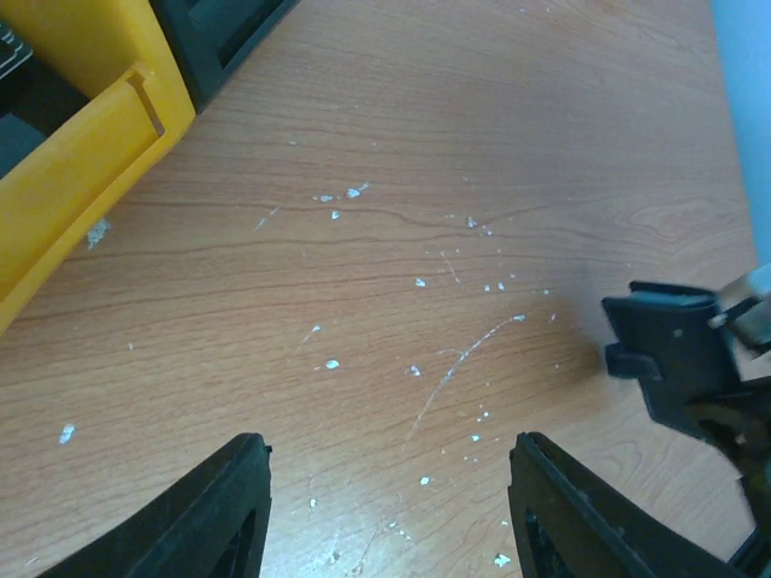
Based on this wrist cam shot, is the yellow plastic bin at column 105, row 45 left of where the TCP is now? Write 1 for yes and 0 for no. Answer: 1
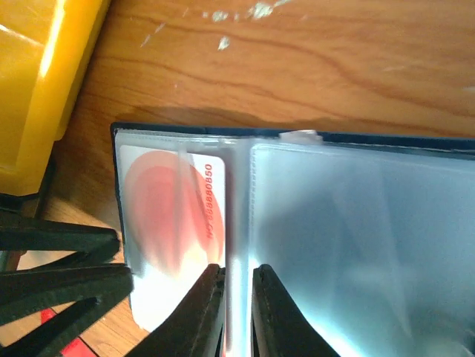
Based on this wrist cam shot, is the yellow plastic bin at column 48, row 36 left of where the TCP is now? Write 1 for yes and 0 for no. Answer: 1
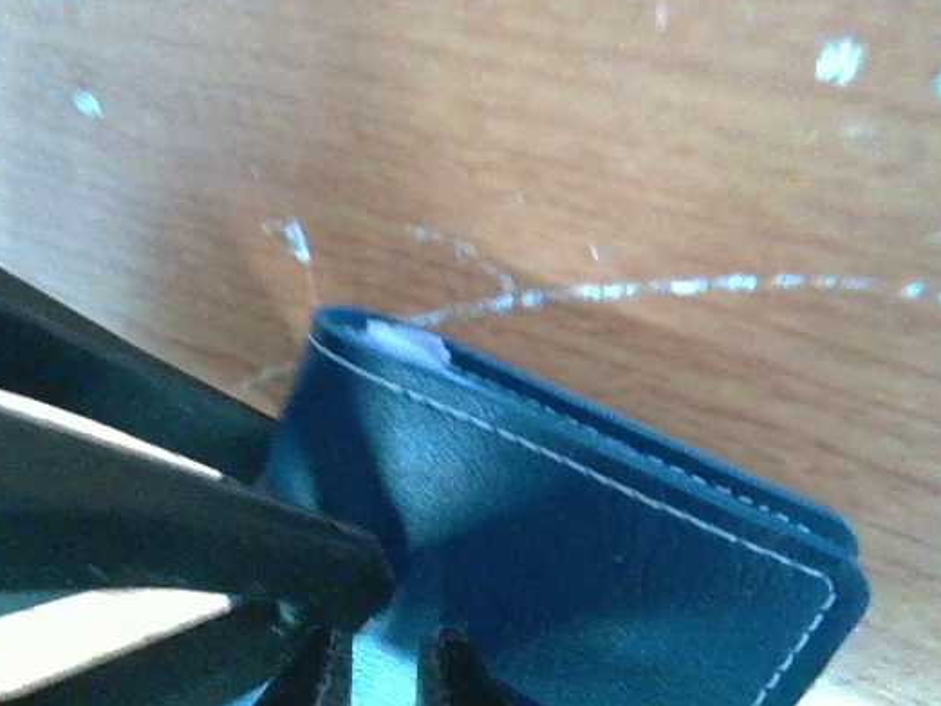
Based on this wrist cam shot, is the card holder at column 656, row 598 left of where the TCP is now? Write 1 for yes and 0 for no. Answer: 0
